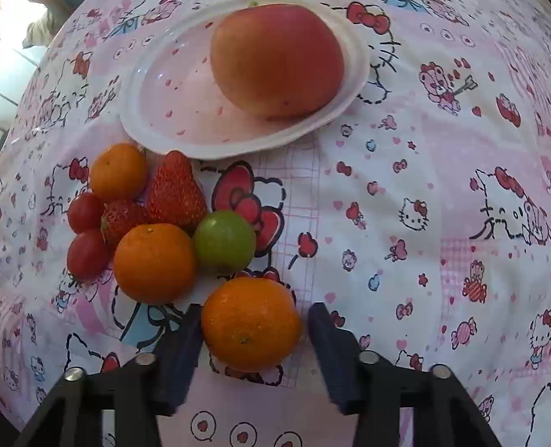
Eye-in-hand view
point (x=320, y=91) depth estimate - 132 mm
estimated depth of point (x=214, y=275) - 125 mm
estimated depth of point (x=424, y=63) - 149 mm
point (x=320, y=91) ↔ point (x=140, y=364) distance - 154 mm
closer to camera (point (x=140, y=364) vs point (x=406, y=181)) - Point (x=140, y=364)
nearest to cam (point (x=86, y=74)|point (x=198, y=434)) - Point (x=198, y=434)
